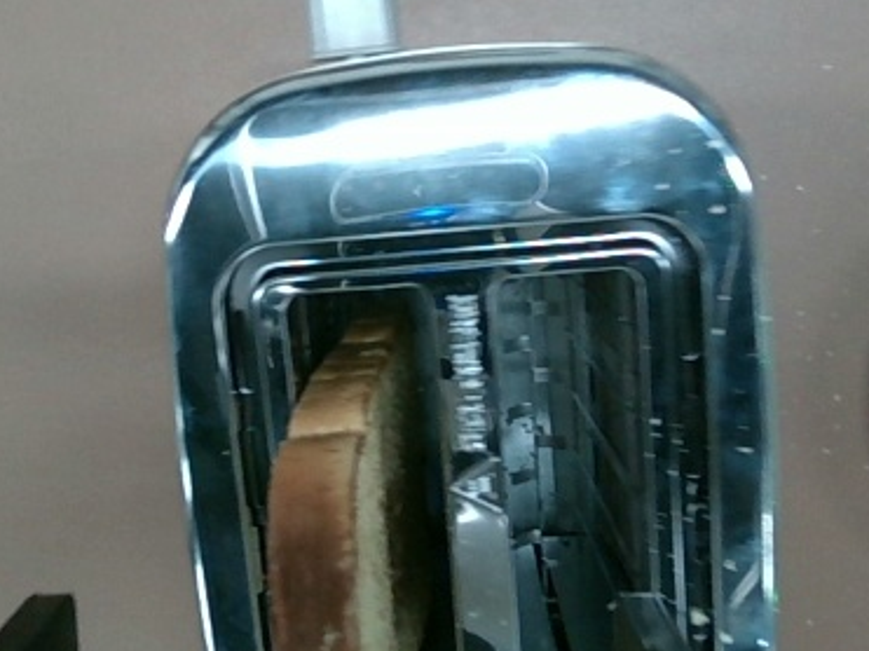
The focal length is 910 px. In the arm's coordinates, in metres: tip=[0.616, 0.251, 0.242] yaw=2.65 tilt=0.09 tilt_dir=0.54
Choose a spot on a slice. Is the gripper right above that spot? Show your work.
Slice: pixel (347, 553)
Going straight down, the gripper lands at: (365, 533)
Offset right in the image ≈ -0.003 m
Offset up in the image ≈ -0.001 m
Image right, in the arm's axes = (cos(yaw), sin(yaw)) = (cos(2.65), sin(2.65)) = (-0.882, 0.472)
Image up, in the arm's axes = (-sin(yaw), cos(yaw)) = (-0.472, -0.882)
Move = offset right · image right + offset up · image up = -0.003 · (-0.882, 0.472) + (-0.001) · (-0.472, -0.882) = (0.003, -0.001) m
Goal = tip + move = (0.616, 0.251) + (0.003, -0.001) = (0.619, 0.250) m
Length of the move = √(0.003² + (-0.001)²) = 0.003 m
Lined up (within 0.02 m)? 0.003 < 0.02, so yes
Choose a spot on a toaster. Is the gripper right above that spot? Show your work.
Toaster: pixel (535, 200)
Going straight down, the gripper lands at: (365, 533)
Offset right in the image ≈ 0.039 m
Offset up in the image ≈ 0.069 m
Image right, in the arm's axes = (cos(yaw), sin(yaw)) = (cos(2.65), sin(2.65)) = (-0.882, 0.472)
Image up, in the arm's axes = (-sin(yaw), cos(yaw)) = (-0.472, -0.882)
Move = offset right · image right + offset up · image up = 0.039 · (-0.882, 0.472) + 0.069 · (-0.472, -0.882) = (-0.067, -0.042) m
Goal = tip + move = (0.616, 0.251) + (-0.067, -0.042) = (0.549, 0.209) m
Length of the move = √((-0.067)² + (-0.042)²) = 0.079 m
Lined up (within 0.02 m)? 0.079 ≥ 0.02, so no
